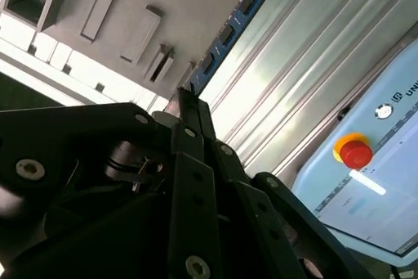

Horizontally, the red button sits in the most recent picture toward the right.
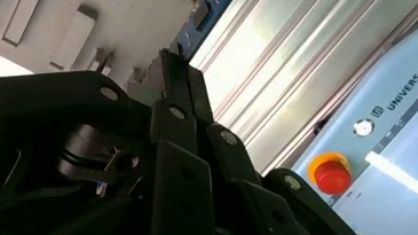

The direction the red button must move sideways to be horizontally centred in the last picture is left.
